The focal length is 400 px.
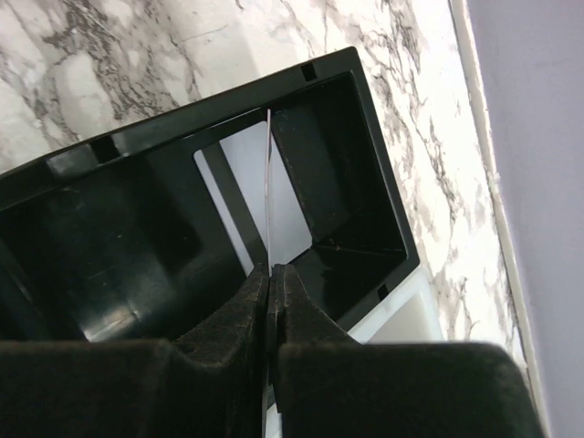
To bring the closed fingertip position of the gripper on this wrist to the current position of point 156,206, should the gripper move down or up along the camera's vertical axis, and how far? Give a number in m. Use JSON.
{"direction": "up", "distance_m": 0.026}

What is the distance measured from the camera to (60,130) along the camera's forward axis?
181 millimetres

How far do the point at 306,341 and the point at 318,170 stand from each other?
6.70 inches

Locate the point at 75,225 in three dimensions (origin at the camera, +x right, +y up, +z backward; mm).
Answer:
(-100, -3, -182)

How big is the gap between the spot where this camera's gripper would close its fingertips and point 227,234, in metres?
0.09

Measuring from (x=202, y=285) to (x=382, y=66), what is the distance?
22.0 cm

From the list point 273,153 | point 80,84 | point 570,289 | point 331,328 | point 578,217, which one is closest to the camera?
point 331,328

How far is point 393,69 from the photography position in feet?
1.06

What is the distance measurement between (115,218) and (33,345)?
0.17m

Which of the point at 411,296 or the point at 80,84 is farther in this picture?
the point at 411,296

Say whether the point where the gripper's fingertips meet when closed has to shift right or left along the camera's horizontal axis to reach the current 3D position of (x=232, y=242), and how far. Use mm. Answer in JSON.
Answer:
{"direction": "left", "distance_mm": 28}

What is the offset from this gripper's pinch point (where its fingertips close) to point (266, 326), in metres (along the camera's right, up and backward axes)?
(0.000, -0.008, 0.047)

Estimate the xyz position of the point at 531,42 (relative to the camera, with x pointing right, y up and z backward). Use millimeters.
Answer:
(223, 165, -366)

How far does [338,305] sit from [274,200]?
84 mm

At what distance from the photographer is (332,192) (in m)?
0.24

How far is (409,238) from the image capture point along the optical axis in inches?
8.35

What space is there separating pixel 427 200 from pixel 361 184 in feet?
0.54

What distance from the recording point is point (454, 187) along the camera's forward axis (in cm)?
38.1

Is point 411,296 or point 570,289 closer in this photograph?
point 411,296

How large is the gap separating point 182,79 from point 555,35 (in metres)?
0.34

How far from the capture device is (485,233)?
1.379 feet

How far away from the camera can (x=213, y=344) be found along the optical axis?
2.92 inches

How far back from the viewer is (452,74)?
1.226 ft

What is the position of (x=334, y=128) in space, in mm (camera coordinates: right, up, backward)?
(23, 48, -211)

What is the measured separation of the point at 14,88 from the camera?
170 mm

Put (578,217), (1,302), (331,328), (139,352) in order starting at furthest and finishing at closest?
(578,217) → (1,302) → (331,328) → (139,352)

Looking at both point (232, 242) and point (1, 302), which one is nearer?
point (1, 302)
